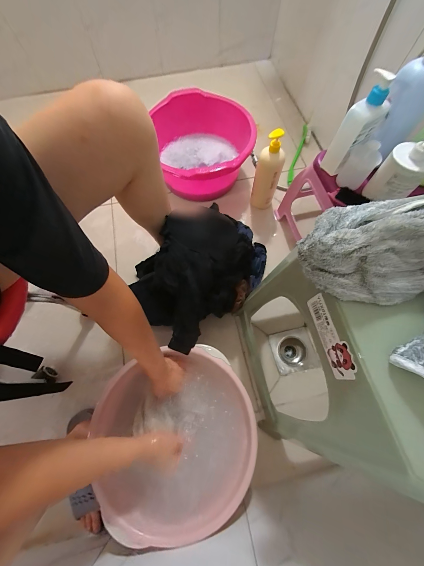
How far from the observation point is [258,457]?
0.627 metres

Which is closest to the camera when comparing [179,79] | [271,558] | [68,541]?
[271,558]

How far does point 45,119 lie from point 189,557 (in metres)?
0.729

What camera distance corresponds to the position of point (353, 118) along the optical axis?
44.5cm

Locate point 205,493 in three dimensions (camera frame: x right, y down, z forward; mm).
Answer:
(-13, 419, 448)

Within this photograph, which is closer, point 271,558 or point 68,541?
point 271,558

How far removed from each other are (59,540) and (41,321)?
1.806 feet

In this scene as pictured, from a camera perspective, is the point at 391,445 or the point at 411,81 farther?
the point at 411,81

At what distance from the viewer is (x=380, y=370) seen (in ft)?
0.654

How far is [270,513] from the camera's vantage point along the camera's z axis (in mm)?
453

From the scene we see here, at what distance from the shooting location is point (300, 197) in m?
0.824

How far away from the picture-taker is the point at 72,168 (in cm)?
34.1

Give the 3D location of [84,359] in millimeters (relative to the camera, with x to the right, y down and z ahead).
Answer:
(-379, 227, 672)

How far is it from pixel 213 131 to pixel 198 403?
0.958 m

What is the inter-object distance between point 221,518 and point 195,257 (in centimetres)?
51.4

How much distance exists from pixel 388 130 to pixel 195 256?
52.7cm

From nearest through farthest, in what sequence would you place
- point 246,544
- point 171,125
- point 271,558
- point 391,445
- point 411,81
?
point 391,445 < point 271,558 < point 246,544 < point 411,81 < point 171,125

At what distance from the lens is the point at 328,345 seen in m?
0.248

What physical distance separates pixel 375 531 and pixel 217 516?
264mm

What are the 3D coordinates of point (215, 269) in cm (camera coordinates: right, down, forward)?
(0.7, -3.1, 52.3)

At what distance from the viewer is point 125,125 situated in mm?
330

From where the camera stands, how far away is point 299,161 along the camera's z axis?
3.000 feet

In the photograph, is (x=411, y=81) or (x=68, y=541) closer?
(x=411, y=81)
